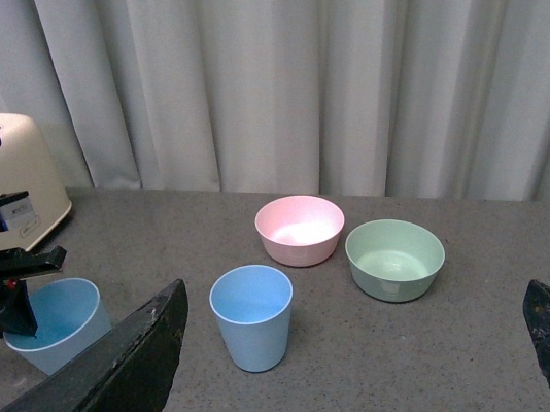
With depth held fixed, what translation aligns the gripper with the blue cup at (252, 296)?
Answer: left: 7.2 centimetres, then down: 23.2 centimetres
How far ahead of the fingertips is the blue cup at (252, 296), measured along the gripper's pointing direction?
Answer: 24.3 centimetres
